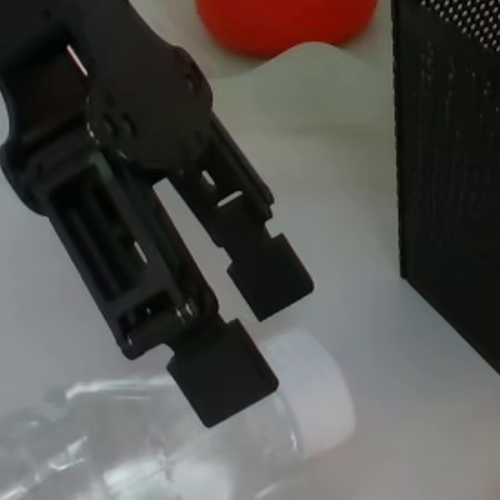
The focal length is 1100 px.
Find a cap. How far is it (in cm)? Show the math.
Pixel: (311, 384)
Endpoints: (289, 333), (336, 445)
Apparent span = sqrt((336 - 289)^2 + (445 - 333)^2) = 121 px
Physical span: about 3.0 cm
Distance from the camera = focal length * physical span / apparent span = 1100 * 3.0 / 121 = 27.3 cm
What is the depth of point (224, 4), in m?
0.47
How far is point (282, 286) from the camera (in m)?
0.27
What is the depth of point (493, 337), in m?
0.32
